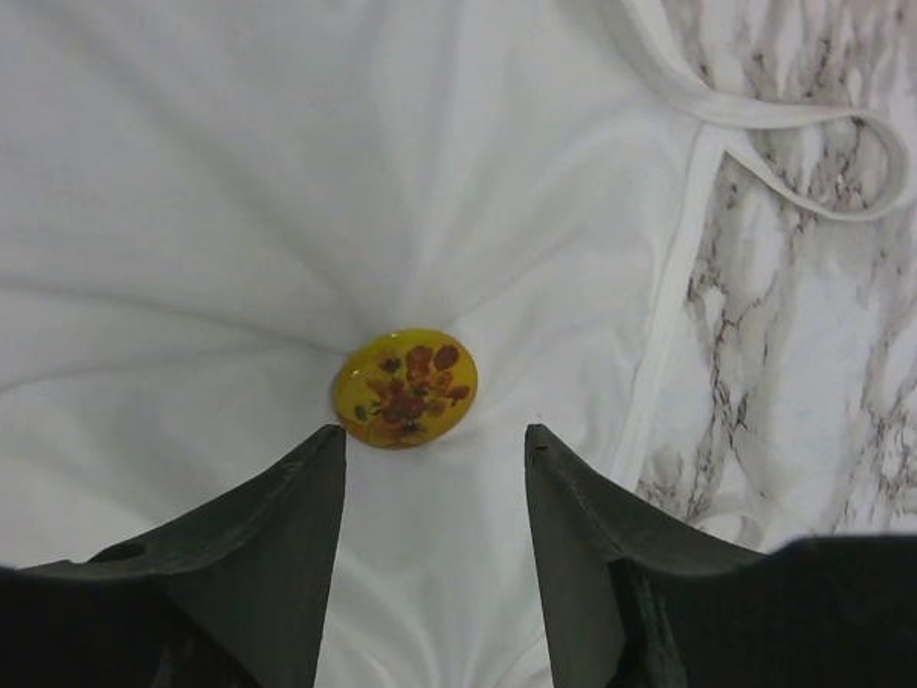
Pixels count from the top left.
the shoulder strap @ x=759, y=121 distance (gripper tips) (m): 0.158
